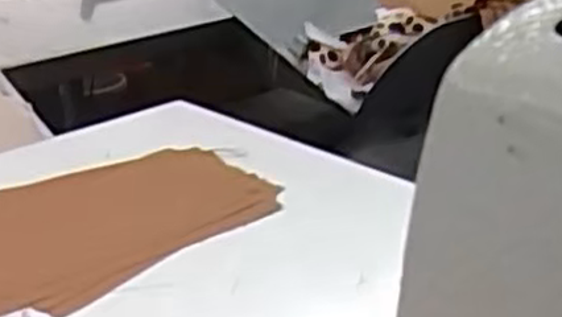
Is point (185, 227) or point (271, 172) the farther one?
point (271, 172)

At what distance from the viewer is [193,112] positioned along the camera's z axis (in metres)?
0.770

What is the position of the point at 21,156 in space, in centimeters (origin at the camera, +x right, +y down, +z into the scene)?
(-19.7, -0.1, 67.6)

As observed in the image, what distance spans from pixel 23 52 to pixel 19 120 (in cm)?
11.9

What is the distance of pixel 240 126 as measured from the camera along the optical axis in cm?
74.0

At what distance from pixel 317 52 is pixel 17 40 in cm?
36.1

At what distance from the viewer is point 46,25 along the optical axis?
1.022 m

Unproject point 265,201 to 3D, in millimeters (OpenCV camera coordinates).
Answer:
(-10, 28, 605)

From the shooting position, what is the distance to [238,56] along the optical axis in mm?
1144

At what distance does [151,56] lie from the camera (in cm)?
110.9

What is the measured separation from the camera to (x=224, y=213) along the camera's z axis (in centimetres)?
58.3

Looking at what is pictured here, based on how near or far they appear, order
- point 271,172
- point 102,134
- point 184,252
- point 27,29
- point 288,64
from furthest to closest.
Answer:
point 288,64
point 27,29
point 102,134
point 271,172
point 184,252

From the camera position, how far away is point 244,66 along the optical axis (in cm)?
114.5

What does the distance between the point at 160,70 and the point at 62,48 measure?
5.69 inches

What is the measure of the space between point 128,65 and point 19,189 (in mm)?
502

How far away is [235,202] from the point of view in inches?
23.47

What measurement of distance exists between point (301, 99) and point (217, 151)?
0.471 m

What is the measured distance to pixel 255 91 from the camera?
1.152 meters

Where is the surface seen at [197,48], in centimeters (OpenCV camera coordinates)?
(-10.4, -13.8, 113.0)

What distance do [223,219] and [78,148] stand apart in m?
0.163

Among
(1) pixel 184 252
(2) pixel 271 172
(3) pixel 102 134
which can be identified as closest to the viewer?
(1) pixel 184 252

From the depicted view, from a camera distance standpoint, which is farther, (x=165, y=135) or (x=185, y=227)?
(x=165, y=135)
